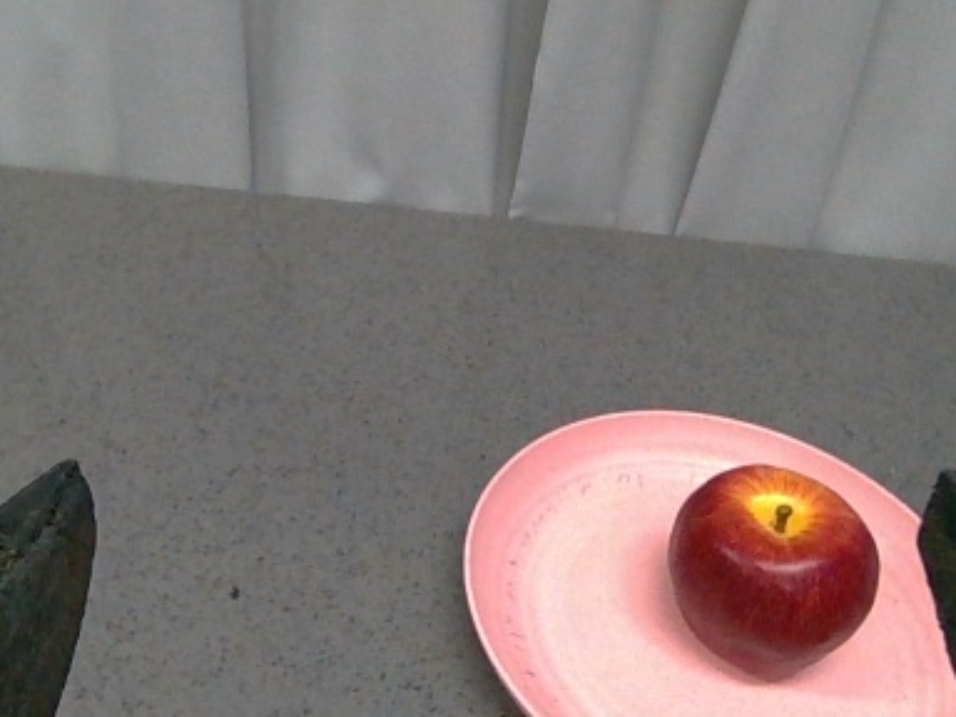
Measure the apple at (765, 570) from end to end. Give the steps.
Actual span ≈ 8.2 cm
Edges: (698, 638), (840, 495)
Span in the image = √((840 − 698)² + (638 − 495)²) = 202 px
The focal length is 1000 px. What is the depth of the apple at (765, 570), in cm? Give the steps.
Depth = focal length × actual span ÷ span in the image = 1000 × 8.2 ÷ 202 = 40.6 cm
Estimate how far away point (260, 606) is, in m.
0.441
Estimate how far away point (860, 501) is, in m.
0.485
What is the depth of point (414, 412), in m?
0.560
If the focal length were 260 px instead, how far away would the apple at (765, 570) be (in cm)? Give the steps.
Depth = focal length × actual span ÷ span in the image = 260 × 8.2 ÷ 202 = 10.6 cm
